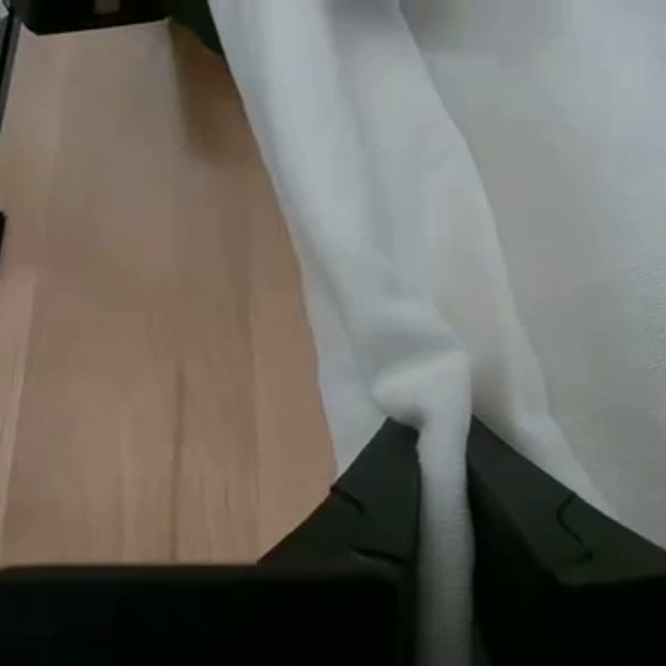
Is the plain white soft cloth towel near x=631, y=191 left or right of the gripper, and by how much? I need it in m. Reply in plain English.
Lining my fingers up with the plain white soft cloth towel near x=631, y=191 takes a sideways move of 0.035 metres right.
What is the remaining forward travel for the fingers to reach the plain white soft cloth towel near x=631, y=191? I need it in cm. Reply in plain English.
For the fingertips to be even with the plain white soft cloth towel near x=631, y=191, the arm must advance 1.6 centimetres.
